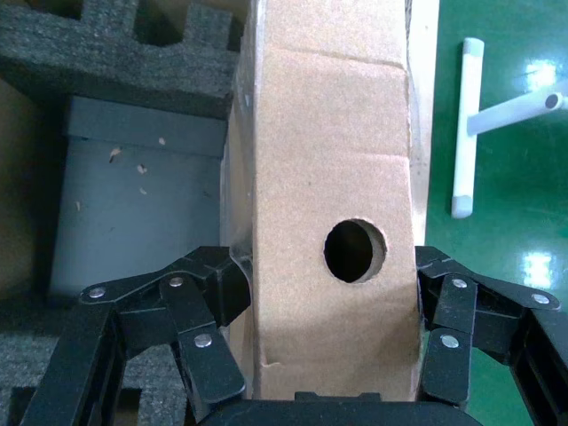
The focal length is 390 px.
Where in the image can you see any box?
(331, 169)
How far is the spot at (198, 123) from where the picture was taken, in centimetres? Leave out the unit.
41.4
